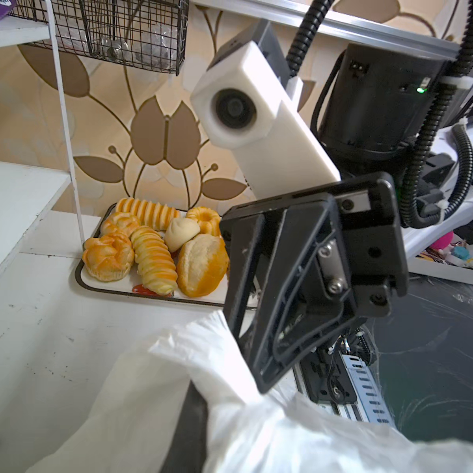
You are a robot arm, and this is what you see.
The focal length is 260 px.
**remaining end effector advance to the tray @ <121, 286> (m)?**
About 0.31m

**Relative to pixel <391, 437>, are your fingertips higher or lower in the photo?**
Higher

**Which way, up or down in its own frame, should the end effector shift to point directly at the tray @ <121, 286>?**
Down

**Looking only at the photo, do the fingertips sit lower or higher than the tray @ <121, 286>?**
Lower

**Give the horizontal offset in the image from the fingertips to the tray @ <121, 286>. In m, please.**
0.15m to the left

